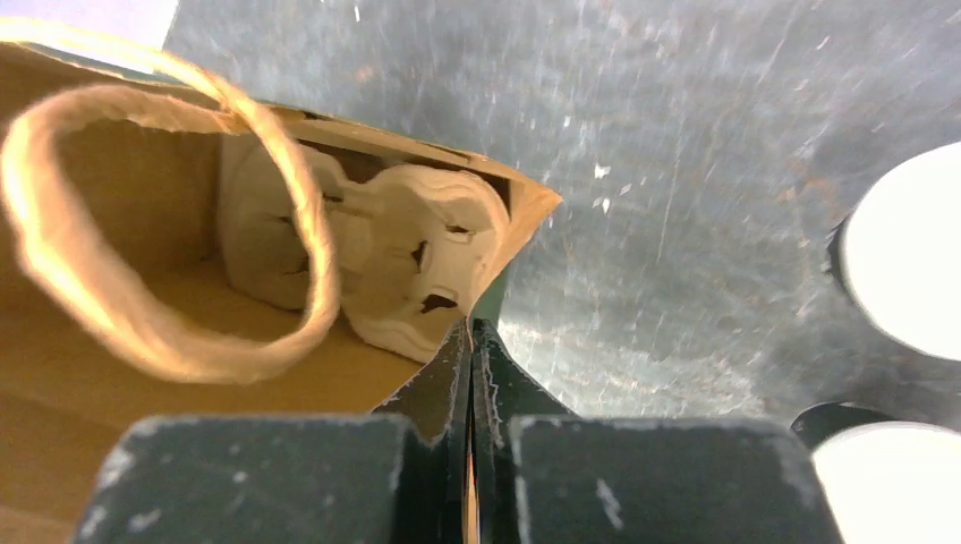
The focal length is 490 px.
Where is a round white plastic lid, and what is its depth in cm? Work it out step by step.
Location: (899, 243)
Edges: (900, 164), (900, 341)
Size in pixels = 341 - 164 = 177 px
True size ≈ 7.5 cm
Depth = focal length · true size / size in pixels = 490 · 7.5 / 177 = 20.8 cm
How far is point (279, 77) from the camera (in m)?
0.475
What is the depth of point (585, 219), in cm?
36.4
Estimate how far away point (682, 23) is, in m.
0.338
